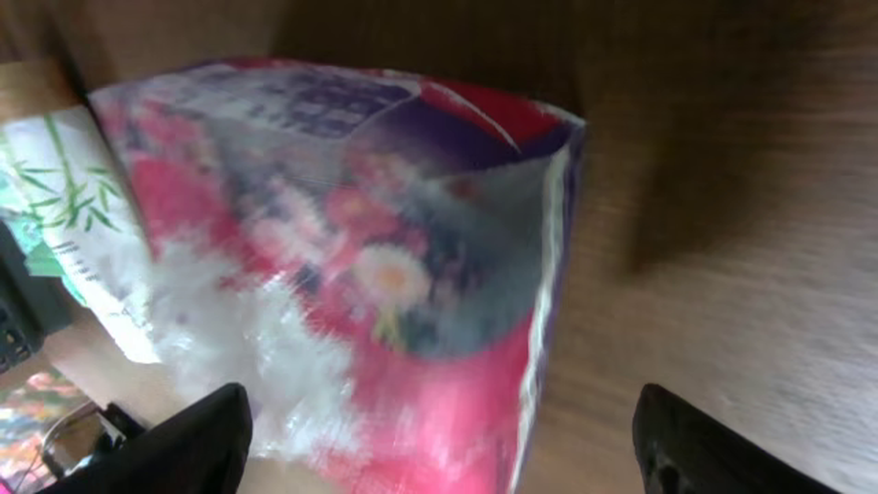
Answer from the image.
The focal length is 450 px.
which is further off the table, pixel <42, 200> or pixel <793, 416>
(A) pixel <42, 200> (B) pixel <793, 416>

(A) pixel <42, 200>

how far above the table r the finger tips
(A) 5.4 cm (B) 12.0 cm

(A) 5.4 cm

